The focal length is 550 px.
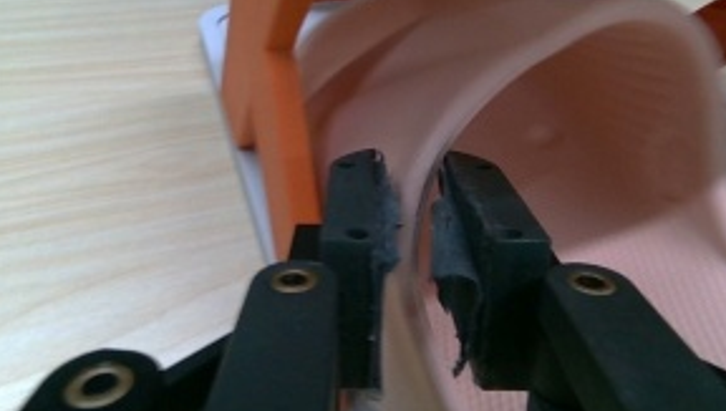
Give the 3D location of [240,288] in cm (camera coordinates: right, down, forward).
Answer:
(-4.0, 2.7, 18.0)

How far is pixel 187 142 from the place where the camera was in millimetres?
227

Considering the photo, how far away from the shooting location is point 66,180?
0.677 feet

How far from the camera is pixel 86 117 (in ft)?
0.765

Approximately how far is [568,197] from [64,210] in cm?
17.8

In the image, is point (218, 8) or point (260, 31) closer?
point (260, 31)

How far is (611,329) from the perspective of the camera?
0.063 metres

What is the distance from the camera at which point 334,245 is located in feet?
0.254

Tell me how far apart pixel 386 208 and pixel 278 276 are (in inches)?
1.11

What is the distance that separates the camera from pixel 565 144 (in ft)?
0.608

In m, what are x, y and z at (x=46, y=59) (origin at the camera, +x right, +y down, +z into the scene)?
(-0.155, -0.072, 0.262)

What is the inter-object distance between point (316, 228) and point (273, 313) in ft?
0.094

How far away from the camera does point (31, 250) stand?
0.183 m

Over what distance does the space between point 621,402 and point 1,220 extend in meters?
0.205

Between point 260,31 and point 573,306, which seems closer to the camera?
point 573,306

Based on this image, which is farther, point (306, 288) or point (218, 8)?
point (218, 8)

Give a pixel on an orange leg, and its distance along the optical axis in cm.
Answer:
(263,46), 12.0 cm

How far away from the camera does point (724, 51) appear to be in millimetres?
261
